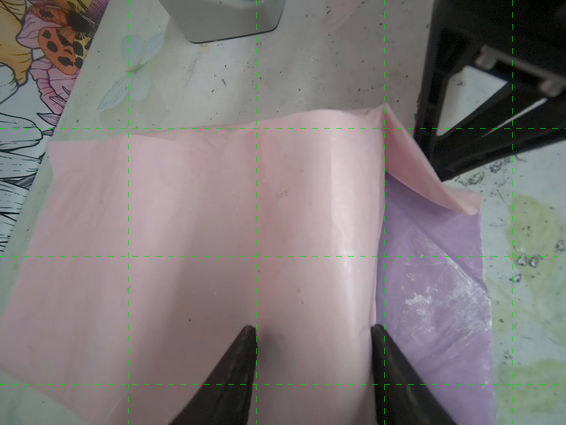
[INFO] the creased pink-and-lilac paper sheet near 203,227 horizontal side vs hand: left
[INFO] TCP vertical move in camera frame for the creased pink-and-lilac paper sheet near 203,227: up
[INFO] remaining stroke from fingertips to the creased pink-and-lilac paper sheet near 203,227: 3.8 cm
